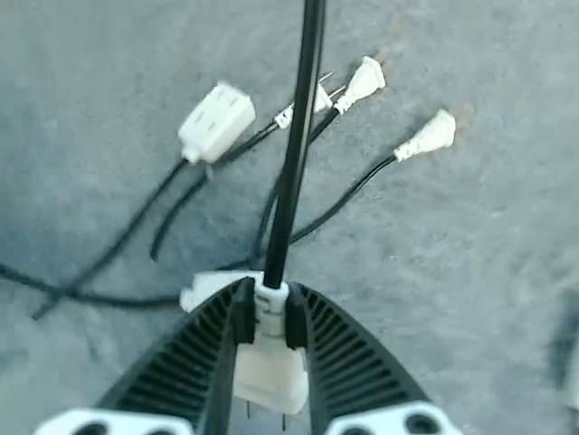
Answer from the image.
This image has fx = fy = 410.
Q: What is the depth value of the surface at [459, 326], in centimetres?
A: around 21.9 centimetres
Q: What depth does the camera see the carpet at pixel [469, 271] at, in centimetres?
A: around 22.9 centimetres
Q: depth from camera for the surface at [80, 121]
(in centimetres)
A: around 30.6 centimetres
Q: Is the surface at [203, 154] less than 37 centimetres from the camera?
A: yes
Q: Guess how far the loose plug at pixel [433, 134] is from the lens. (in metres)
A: around 0.256 metres
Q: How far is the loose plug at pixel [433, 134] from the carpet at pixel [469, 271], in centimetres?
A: around 8.7 centimetres
